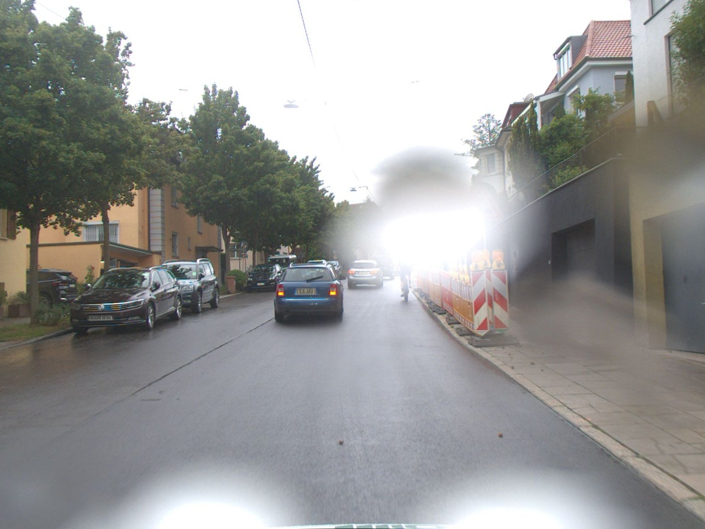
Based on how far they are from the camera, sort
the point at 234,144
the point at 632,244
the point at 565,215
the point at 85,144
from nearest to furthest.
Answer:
1. the point at 632,244
2. the point at 565,215
3. the point at 85,144
4. the point at 234,144

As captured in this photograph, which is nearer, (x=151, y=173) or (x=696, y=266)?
(x=696, y=266)

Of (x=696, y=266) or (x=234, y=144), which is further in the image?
(x=234, y=144)

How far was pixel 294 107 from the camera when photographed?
25.3 metres

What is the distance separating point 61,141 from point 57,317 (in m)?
4.37

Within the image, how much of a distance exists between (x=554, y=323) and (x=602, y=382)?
7.51 m

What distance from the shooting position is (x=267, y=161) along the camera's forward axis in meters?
38.9

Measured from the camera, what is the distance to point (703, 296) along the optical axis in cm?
1089

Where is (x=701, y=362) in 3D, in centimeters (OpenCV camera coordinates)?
(480, 129, 979)

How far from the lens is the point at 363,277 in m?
37.7

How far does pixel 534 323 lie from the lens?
1596cm

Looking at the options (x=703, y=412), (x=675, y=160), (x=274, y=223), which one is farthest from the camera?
(x=274, y=223)

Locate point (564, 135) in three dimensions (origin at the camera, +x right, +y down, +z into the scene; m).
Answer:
(10.06, -5.85, 33.74)

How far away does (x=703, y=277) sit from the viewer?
1086cm

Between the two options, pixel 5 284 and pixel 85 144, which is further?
pixel 5 284

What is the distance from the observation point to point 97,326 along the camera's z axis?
16.3 meters

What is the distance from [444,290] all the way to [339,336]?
5632mm

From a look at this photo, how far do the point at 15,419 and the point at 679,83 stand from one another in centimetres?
1109

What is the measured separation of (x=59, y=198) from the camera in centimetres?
1857

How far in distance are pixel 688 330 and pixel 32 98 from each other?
14015 mm

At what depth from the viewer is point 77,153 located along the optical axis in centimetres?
1636

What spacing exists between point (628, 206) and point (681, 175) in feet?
6.20

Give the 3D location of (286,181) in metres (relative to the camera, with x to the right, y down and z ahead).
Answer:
(-4.27, -5.10, 45.95)
